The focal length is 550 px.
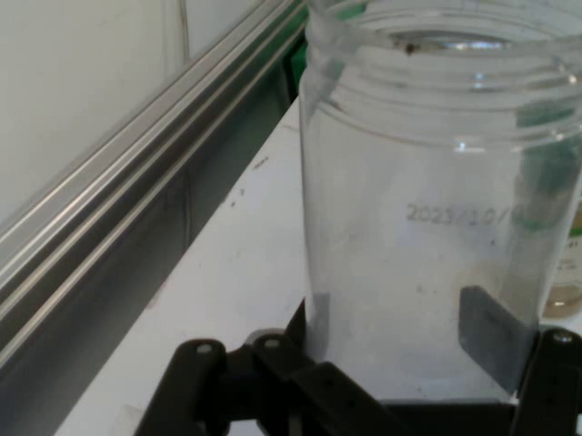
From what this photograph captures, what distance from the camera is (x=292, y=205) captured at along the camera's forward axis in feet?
1.321

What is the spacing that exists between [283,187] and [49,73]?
273 mm

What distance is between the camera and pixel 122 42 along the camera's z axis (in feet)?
2.040

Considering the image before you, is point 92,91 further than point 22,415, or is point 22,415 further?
point 92,91

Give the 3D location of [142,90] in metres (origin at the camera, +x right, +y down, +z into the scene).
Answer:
(-0.175, -0.151, 0.653)

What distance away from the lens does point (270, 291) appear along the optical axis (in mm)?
337

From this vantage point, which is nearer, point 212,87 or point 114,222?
point 114,222

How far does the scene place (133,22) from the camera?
0.635 metres

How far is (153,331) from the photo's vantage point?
1.080 ft

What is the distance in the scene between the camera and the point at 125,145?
54.9 centimetres

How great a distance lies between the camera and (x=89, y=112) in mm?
579

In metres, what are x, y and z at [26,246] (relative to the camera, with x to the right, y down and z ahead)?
(-0.211, 0.023, 0.443)

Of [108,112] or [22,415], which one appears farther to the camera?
[108,112]

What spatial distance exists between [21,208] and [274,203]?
237 mm

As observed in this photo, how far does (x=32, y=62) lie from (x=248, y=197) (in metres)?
0.257

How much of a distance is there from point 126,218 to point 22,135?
0.387 ft

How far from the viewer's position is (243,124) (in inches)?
32.58

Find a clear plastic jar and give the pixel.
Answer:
(436, 218)
